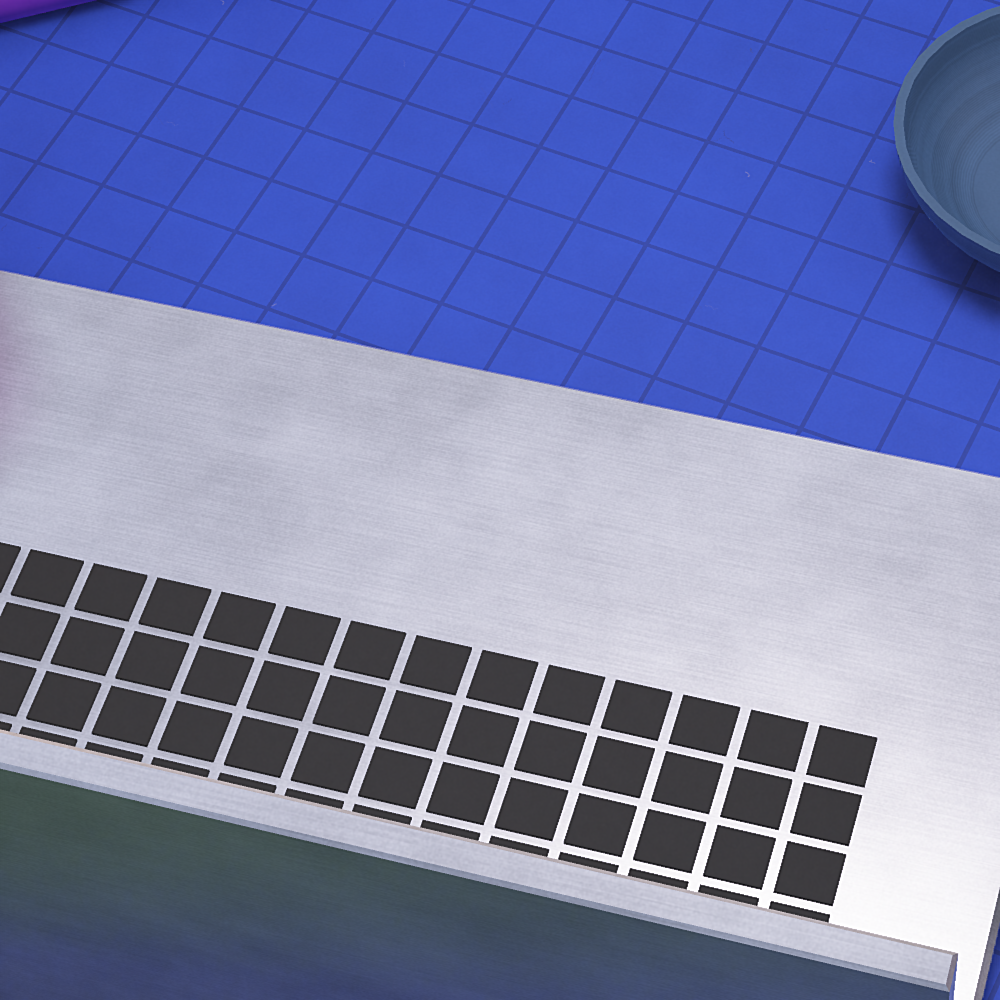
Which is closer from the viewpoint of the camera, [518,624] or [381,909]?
[381,909]

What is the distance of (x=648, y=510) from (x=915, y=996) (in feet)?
1.10

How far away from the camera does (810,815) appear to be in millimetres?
938

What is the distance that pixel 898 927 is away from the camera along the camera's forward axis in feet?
3.01

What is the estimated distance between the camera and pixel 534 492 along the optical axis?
1.01 meters

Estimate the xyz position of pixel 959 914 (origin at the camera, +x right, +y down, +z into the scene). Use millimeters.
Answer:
(120, 108, 920)

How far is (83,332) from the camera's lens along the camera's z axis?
1.05m

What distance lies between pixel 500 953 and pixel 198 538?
0.29 meters

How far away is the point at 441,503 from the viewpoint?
1.00 metres

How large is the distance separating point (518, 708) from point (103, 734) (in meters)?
0.11

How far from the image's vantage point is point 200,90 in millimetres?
1123

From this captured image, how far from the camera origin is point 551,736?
955 mm

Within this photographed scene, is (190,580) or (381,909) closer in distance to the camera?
(381,909)

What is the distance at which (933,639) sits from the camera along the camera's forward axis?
0.97 m

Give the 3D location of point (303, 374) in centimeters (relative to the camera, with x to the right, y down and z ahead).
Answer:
(-5.8, -3.7, 103.5)

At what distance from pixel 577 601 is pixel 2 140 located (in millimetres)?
261

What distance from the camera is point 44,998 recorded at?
34.77 inches

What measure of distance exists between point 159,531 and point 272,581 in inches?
1.47

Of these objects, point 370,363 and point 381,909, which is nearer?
point 381,909

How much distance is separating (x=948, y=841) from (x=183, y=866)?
0.27 m

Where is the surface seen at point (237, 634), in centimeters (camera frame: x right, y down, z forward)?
(-7.3, 3.7, 97.8)
